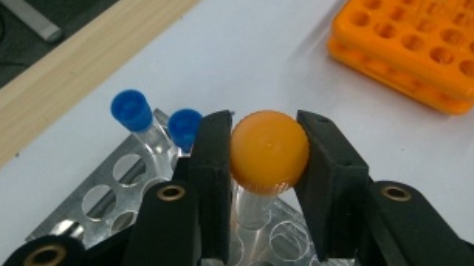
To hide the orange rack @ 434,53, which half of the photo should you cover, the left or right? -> right
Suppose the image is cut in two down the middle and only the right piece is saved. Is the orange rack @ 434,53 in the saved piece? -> yes
